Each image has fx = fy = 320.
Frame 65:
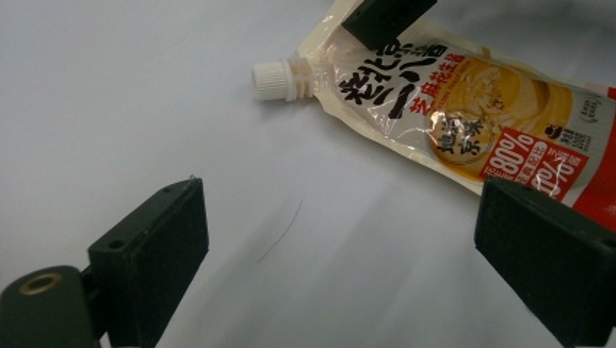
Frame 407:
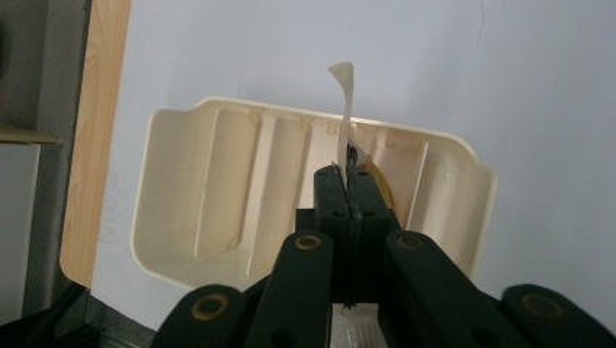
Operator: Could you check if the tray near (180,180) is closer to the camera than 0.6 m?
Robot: yes
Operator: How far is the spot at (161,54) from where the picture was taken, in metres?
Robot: roughly 0.335 m
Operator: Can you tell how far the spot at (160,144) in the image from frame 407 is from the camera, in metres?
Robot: roughly 0.240 m
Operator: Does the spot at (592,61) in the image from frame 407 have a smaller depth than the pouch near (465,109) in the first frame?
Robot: no
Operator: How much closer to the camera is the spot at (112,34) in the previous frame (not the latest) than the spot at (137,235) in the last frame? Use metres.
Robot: 0.049 m
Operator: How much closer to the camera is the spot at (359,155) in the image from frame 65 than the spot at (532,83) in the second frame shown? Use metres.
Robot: 0.086 m
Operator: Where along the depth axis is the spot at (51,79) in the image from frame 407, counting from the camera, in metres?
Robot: roughly 1.189 m
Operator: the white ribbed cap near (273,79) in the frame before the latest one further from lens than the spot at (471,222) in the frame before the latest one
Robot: yes
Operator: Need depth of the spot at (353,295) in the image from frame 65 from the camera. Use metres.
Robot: roughly 0.115 m
